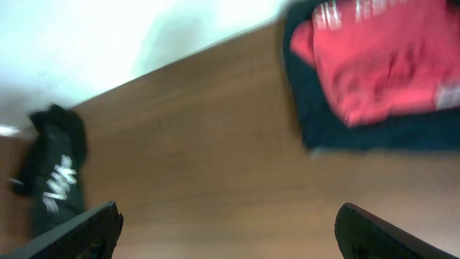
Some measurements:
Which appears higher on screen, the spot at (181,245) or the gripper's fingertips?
the gripper's fingertips

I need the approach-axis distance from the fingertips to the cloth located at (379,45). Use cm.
31.5 centimeters

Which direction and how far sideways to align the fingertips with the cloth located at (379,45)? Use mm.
235 millimeters to the right

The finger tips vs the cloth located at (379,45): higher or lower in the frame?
lower

